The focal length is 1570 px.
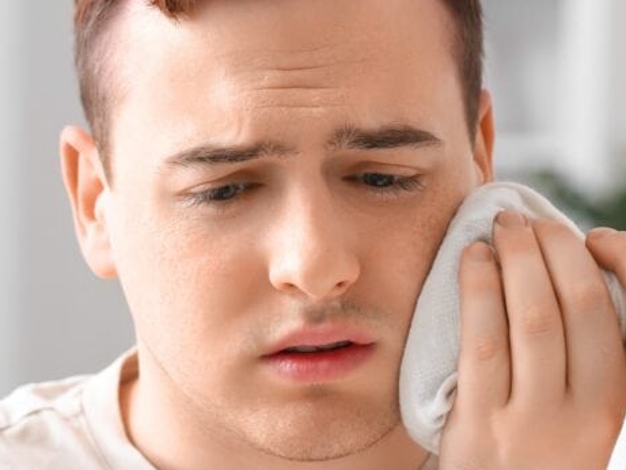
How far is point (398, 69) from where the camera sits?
121 cm

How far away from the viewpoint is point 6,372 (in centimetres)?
318

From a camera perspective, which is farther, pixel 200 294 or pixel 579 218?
pixel 579 218

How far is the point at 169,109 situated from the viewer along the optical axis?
120 centimetres

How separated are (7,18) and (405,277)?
214cm

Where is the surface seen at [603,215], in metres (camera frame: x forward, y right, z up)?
(3.46, 0.64, 0.04)

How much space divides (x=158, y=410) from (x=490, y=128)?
1.32 feet

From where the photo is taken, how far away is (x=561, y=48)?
3962mm

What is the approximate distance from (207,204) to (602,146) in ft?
8.58

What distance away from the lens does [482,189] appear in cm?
126

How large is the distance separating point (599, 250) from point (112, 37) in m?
0.43

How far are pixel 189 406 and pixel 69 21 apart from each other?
92.1 inches

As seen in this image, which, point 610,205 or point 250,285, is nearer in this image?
point 250,285

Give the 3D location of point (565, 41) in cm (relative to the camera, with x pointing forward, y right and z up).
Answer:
(393, 63, 48)

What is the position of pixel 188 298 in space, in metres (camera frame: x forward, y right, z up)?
(1.21, -0.10, -0.05)

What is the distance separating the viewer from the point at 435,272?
1200 millimetres

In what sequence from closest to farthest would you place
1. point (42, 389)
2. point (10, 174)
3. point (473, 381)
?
1. point (473, 381)
2. point (42, 389)
3. point (10, 174)

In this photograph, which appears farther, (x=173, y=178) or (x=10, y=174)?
(x=10, y=174)

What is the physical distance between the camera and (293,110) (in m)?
1.15

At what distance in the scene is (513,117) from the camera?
398 centimetres

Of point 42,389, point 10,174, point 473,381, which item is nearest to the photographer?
point 473,381

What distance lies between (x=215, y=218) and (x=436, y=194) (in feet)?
0.57

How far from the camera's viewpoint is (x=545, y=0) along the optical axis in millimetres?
3981
